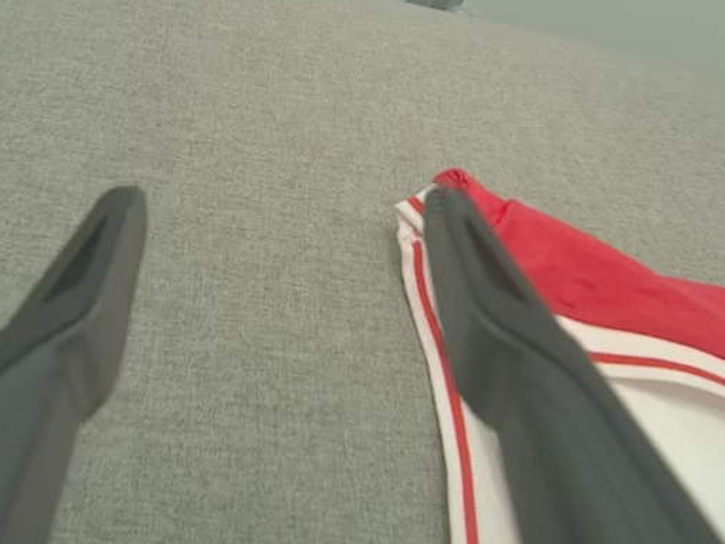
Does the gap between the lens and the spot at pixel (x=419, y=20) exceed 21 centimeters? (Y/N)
Y
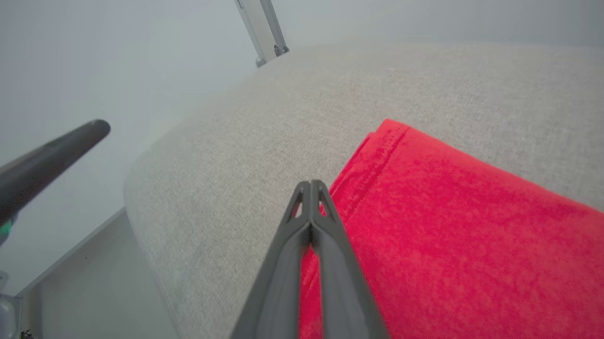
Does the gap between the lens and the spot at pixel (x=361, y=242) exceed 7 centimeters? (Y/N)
Y
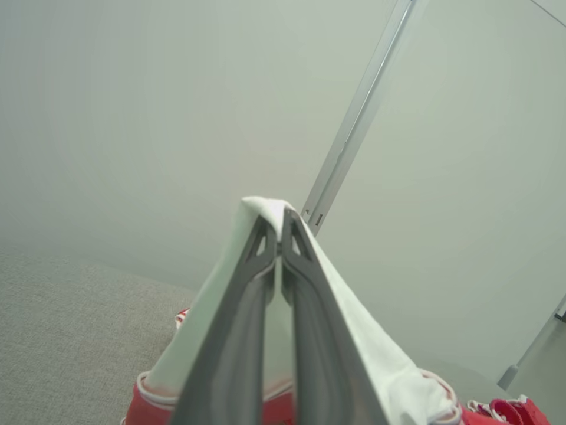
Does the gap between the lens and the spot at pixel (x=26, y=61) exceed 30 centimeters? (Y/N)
Y
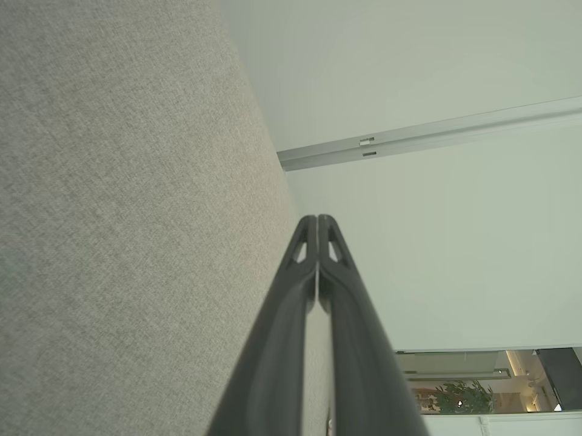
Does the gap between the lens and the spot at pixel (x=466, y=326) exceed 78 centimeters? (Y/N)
Y
